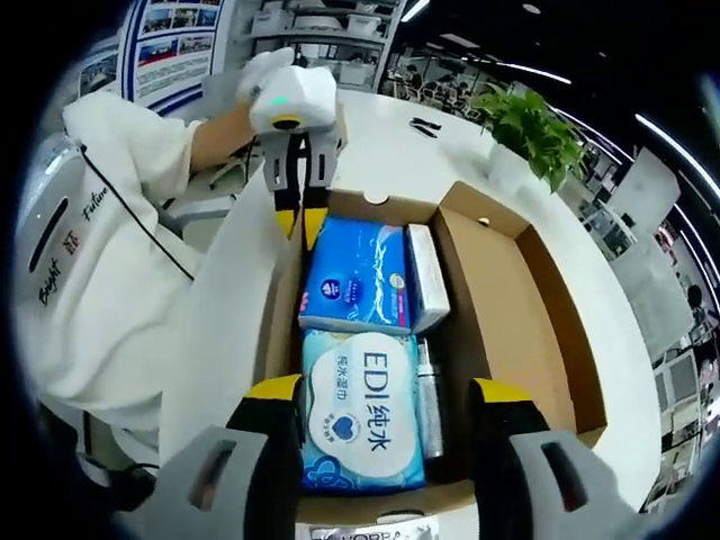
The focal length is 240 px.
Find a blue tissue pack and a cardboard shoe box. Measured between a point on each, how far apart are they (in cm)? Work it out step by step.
Blue tissue pack: pixel (356, 287), depth ≈ 20.8 cm
Cardboard shoe box: pixel (513, 331), depth ≈ 19.3 cm
Offset in the image plane ≈ 15.2 cm
Depth offset = 20.8 - 19.3 = 1.5 cm
Total distance = √(offset in the image plane² + depth offset²) = √(15.2² + 1.5²) = 15.3 cm
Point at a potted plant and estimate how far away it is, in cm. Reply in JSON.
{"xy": [538, 141], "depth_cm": 44.3}
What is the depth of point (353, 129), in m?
0.637
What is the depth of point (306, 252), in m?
0.247
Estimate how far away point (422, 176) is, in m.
0.518
